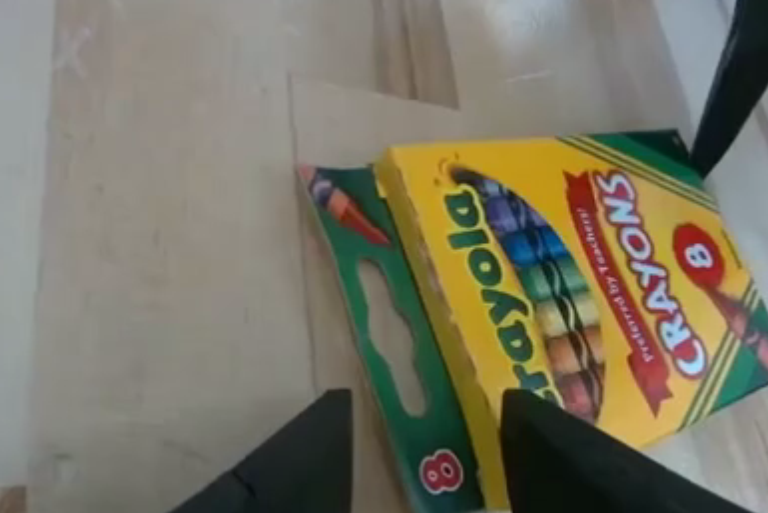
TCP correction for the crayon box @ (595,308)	right: 0.04 meters / up: 0.01 meters
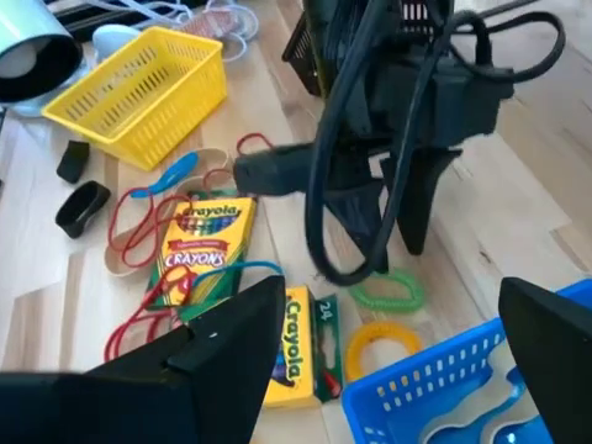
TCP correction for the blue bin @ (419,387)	right: 0.03 meters / down: 0.11 meters
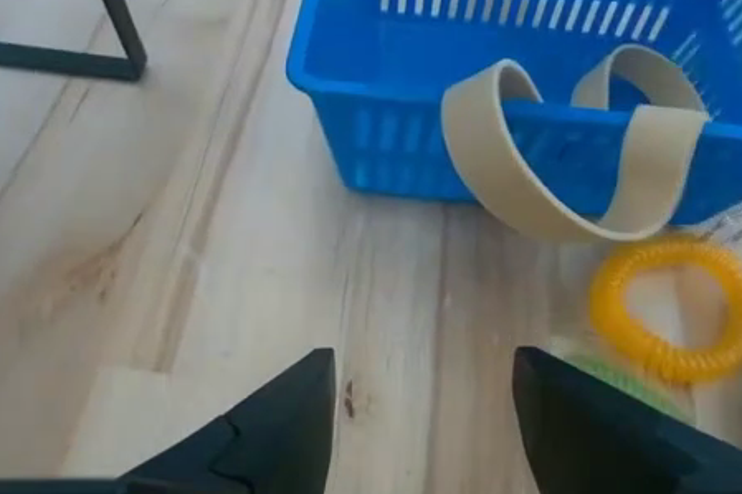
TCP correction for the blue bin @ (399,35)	left: 0.00 meters / up: 0.07 meters
